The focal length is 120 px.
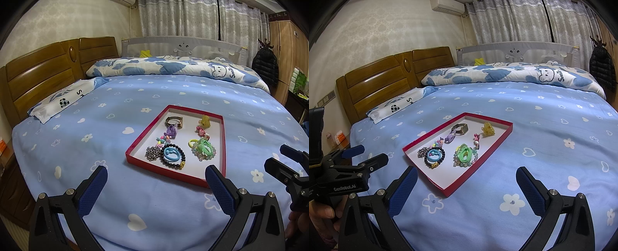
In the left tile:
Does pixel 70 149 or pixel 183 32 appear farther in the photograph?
pixel 183 32

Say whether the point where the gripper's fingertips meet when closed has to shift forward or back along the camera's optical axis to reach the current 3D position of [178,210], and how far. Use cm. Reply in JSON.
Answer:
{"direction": "forward", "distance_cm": 4.4}

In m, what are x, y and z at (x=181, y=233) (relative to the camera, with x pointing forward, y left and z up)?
(0.139, -0.041, -0.163)

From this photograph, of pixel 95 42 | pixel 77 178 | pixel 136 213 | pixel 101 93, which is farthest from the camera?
pixel 95 42

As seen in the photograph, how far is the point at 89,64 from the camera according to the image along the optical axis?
3.517 ft

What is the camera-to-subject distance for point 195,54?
1.35 meters

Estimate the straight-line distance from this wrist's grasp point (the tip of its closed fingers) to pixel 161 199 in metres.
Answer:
0.11

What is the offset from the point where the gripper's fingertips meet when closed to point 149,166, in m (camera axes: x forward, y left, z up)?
(0.110, 0.013, -0.037)

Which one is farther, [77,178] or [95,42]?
[95,42]

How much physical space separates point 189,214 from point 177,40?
1814 mm

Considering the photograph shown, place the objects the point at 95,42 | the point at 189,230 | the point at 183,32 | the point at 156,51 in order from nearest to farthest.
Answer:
1. the point at 189,230
2. the point at 95,42
3. the point at 156,51
4. the point at 183,32

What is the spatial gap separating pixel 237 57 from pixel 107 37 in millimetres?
1879

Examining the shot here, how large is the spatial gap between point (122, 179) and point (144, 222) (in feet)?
0.33

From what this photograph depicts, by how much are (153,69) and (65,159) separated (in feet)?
3.32

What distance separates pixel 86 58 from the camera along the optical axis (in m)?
1.01

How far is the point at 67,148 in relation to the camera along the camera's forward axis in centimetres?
30.1

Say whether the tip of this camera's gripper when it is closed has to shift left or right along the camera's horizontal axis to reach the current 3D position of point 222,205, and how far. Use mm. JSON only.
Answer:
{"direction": "right", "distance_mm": 50}

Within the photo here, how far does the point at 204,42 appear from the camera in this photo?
1.18 metres

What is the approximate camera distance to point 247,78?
0.84 metres

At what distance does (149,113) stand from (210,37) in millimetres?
2217

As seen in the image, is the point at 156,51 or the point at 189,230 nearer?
the point at 189,230

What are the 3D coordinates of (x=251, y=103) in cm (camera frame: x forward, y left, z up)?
(54.6, -58.3, 17.6)

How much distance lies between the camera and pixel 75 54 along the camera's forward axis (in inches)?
33.10

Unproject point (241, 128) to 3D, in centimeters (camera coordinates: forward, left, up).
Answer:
(36.5, -32.0, 1.5)

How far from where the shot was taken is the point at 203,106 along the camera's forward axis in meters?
0.50

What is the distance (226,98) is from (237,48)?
1.31m

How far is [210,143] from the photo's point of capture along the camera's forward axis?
298 mm
